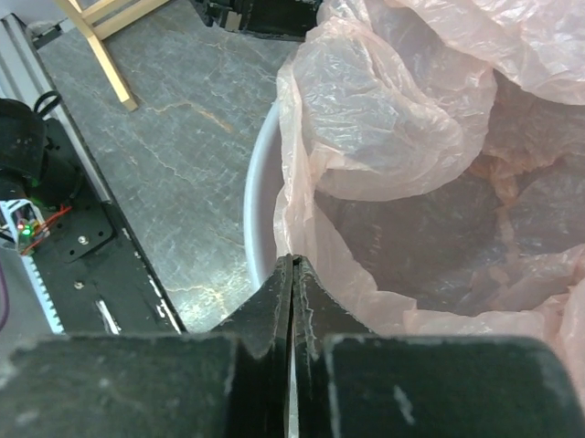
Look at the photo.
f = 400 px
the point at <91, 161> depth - 51.1 cm
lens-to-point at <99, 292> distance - 45.6 cm
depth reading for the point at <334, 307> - 9.4 cm
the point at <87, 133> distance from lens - 52.3 cm
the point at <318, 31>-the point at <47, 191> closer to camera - the point at <318, 31>
